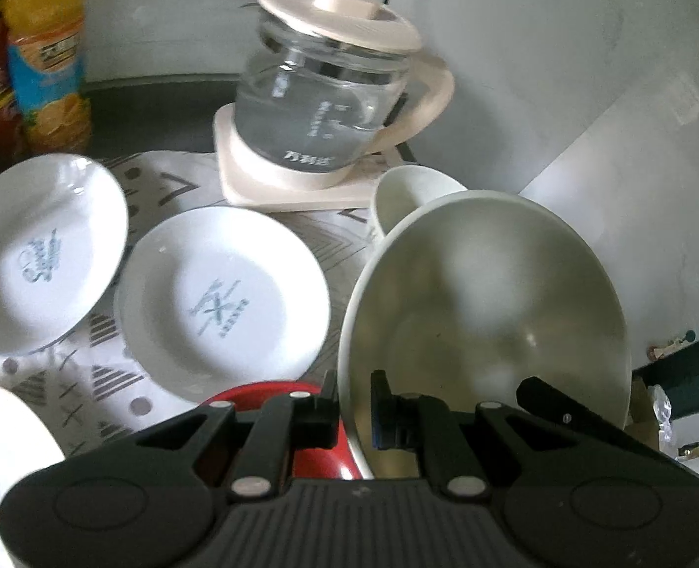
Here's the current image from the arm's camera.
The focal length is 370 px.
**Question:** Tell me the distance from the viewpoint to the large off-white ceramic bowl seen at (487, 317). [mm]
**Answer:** 200 mm

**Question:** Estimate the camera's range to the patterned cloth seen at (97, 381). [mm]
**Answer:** 227 mm

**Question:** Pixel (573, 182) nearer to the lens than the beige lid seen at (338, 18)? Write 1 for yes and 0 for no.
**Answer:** 0

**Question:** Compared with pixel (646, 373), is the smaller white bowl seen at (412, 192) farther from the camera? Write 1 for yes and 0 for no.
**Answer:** 0

